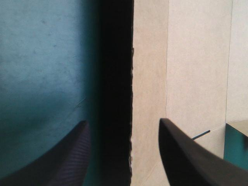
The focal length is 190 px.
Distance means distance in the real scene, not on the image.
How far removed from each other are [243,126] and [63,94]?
1.137 feet

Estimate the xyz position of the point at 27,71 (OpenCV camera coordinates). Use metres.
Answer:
(-0.070, -0.009, 0.143)

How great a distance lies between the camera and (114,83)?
0.197m

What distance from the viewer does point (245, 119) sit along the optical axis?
39.2 cm

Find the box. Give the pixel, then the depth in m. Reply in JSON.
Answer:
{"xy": [235, 144], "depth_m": 0.360}

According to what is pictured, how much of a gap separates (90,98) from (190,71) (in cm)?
16.5

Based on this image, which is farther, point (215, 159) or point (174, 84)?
point (174, 84)

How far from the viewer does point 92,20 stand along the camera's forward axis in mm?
178

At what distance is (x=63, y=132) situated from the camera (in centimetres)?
16.7

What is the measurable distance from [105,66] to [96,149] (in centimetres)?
8.3

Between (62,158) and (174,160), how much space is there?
0.166ft

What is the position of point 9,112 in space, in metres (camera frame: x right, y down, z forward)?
(-0.081, 0.021, 0.138)

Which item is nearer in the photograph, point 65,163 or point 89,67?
point 65,163

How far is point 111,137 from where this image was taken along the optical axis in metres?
0.201

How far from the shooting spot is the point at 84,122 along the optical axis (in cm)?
11.2

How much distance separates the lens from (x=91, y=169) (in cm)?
18.9

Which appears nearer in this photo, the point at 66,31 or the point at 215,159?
the point at 215,159

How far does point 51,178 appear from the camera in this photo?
0.206ft
